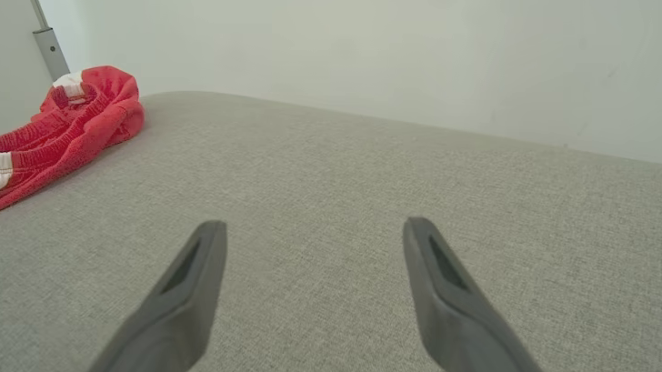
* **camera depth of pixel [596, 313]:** 18.0 cm
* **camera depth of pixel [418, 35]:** 55.5 cm
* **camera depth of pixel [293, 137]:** 36.3 cm
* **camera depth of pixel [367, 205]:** 25.9 cm
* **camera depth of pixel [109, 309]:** 21.1 cm
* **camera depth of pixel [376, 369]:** 16.8 cm
